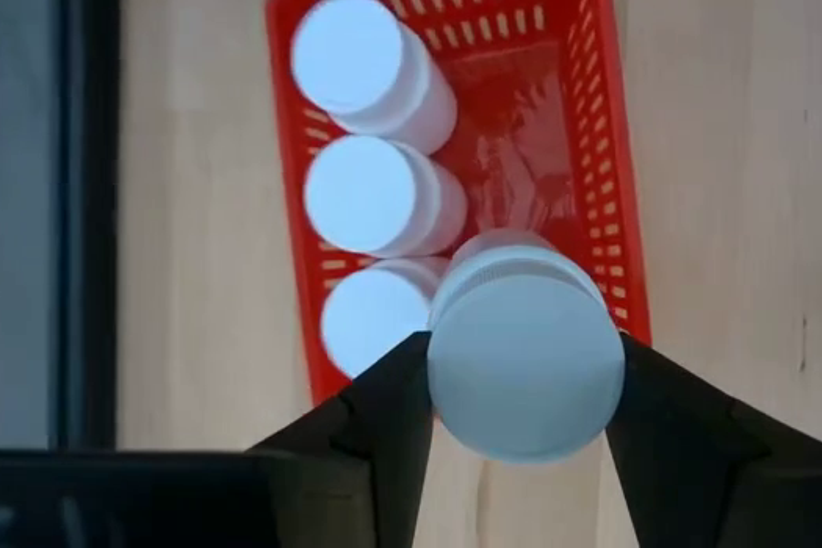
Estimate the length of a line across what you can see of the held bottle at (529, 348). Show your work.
Physical size ≈ 3.4 cm
Opposite edges: (428, 348), (622, 348)
Size in pixels = 622 − 428 = 194 px
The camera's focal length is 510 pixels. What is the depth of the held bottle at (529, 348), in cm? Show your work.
Distance from the camera = focal length × physical size ÷ size in pixels = 510 × 3.4 ÷ 194 = 8.9 cm
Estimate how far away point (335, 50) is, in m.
0.151
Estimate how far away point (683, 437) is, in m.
0.070
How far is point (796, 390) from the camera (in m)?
0.195
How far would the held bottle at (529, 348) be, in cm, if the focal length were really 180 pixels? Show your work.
Distance from the camera = focal length × physical size ÷ size in pixels = 180 × 3.4 ÷ 194 = 3.2 cm
